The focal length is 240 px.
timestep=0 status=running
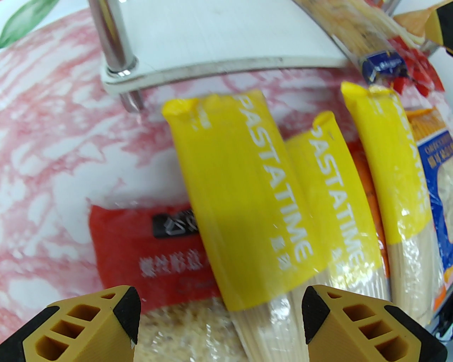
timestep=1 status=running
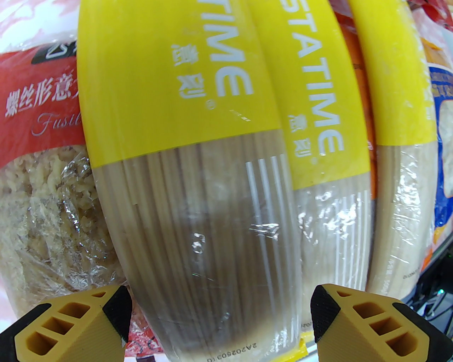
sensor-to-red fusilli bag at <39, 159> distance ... 8.0 cm
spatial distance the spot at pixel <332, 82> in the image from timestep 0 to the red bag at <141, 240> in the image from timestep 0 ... 31.1 cm
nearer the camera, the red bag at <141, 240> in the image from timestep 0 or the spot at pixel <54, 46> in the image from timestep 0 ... the red bag at <141, 240> in the image from timestep 0
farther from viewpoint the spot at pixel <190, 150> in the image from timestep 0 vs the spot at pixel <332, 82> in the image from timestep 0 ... the spot at pixel <332, 82> in the image from timestep 0
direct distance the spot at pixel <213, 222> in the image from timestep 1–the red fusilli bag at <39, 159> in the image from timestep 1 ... 8.1 cm
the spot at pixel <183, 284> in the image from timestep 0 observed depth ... 14.8 cm
